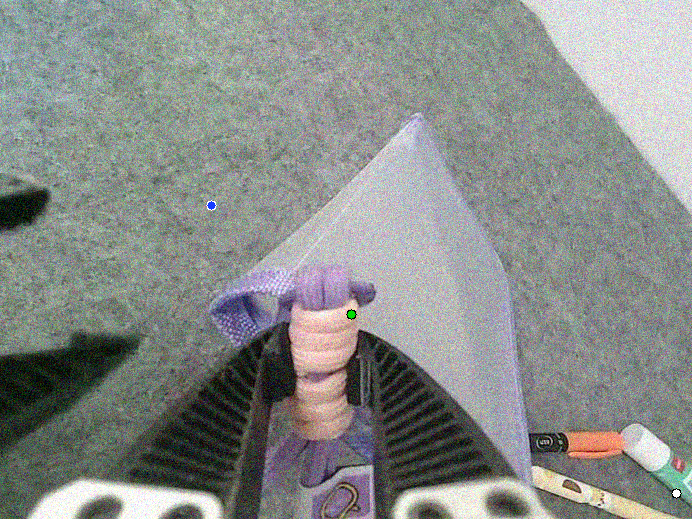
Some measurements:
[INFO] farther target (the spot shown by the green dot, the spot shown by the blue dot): the spot shown by the blue dot
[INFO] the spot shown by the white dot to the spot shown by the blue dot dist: 336 millimetres
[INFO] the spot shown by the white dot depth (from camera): 299 millimetres
